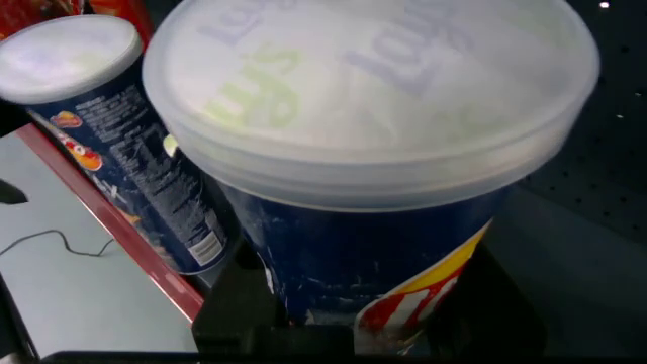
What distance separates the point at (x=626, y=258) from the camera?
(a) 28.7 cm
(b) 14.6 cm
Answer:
a
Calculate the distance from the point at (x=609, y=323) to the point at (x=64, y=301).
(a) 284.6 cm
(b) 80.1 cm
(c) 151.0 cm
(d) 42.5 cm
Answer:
c
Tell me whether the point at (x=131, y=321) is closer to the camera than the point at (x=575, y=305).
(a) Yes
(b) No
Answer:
b
